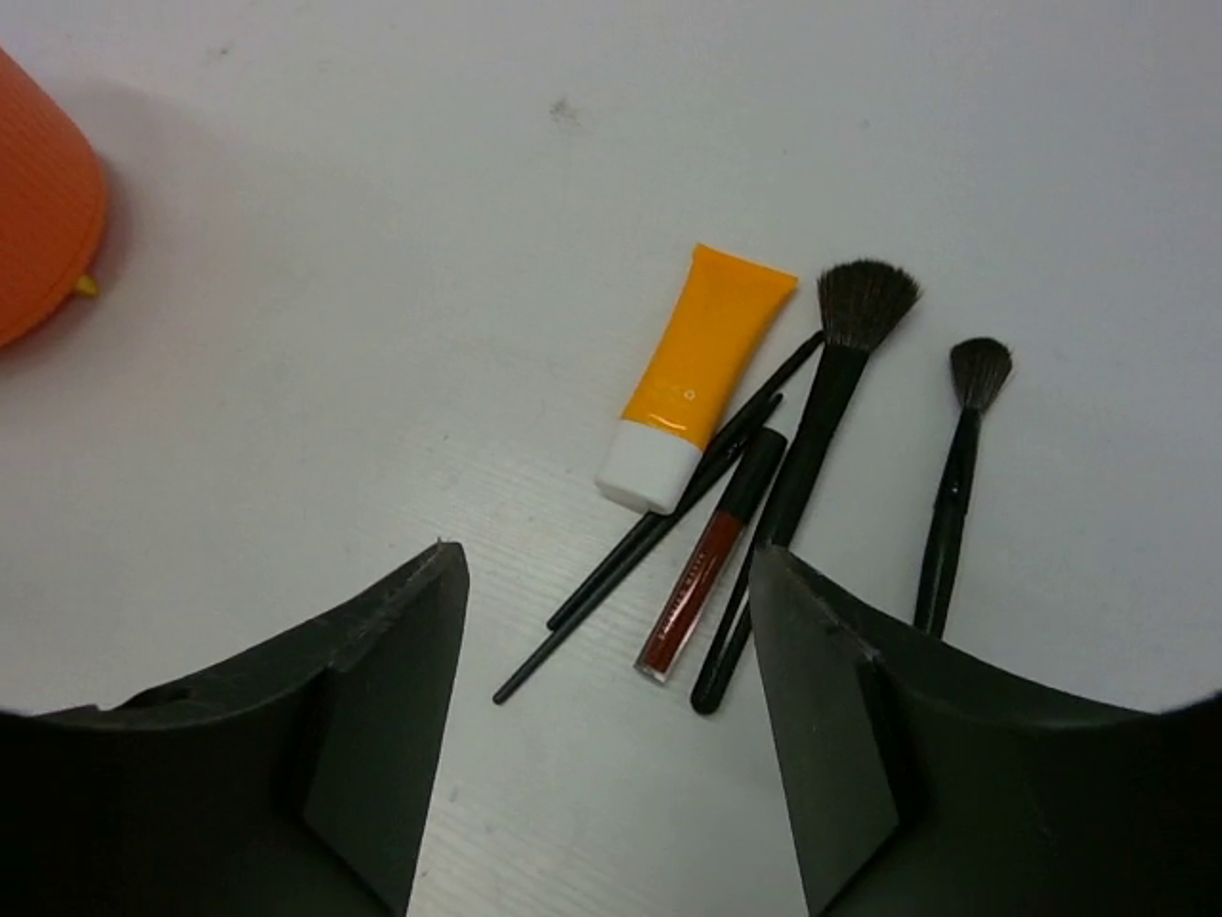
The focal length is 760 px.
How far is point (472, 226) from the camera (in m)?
0.343
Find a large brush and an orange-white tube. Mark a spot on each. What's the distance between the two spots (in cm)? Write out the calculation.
Large brush: at (867, 297), depth ≈ 29.9 cm
Orange-white tube: at (732, 297), depth ≈ 30.8 cm
Difference in the image plane ≈ 5.3 cm
Depth difference = 30.8 - 29.9 = 0.9 cm
Total distance = sqrt(difference in the image plane^2 + depth difference^2) = sqrt(5.3^2 + 0.9^2) = 5.4 cm
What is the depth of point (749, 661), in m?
0.271
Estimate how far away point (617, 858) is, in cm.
25.5
